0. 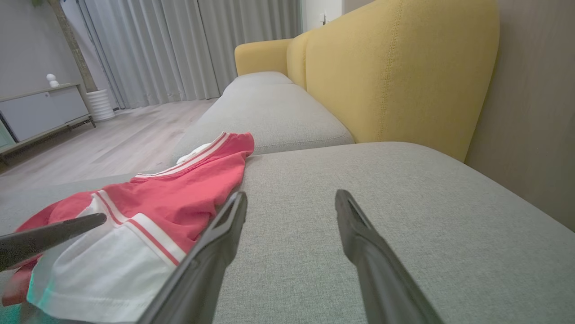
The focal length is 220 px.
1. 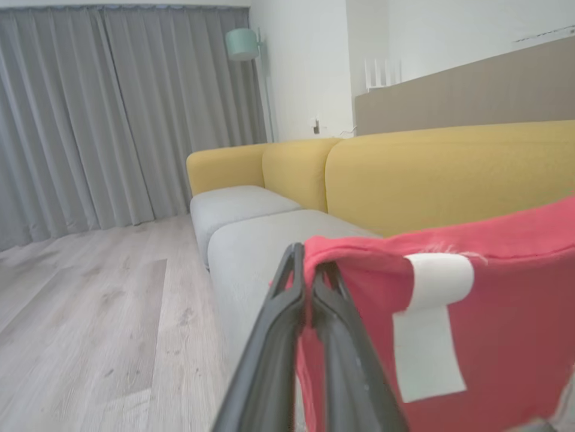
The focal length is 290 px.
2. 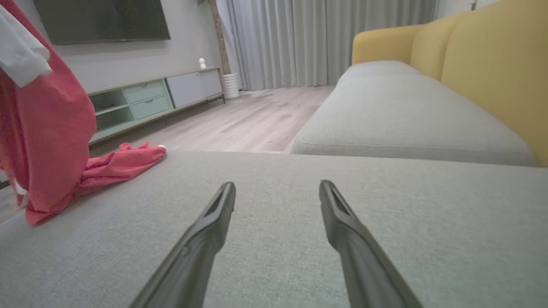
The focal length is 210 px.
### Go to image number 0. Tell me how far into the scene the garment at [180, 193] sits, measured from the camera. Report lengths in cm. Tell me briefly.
The garment at [180, 193] appears at a camera distance of 28.4 centimeters.

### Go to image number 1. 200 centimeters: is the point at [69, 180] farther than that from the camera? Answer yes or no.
yes

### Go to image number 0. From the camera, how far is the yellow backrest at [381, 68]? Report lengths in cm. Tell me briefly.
Looking through the camera, the yellow backrest at [381, 68] is about 54.1 centimeters away.

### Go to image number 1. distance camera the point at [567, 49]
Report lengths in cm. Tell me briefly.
The distance from the camera to the point at [567, 49] is 66.7 centimeters.

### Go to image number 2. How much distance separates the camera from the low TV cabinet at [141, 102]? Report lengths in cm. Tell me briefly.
The camera sees the low TV cabinet at [141, 102] at a depth of 195.8 centimeters.

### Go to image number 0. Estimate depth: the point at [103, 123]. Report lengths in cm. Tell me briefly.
The distance between the lens and the point at [103, 123] is 266.1 centimeters.

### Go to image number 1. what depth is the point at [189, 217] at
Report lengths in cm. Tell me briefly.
The z-distance from the camera to the point at [189, 217] is 313.2 centimeters.

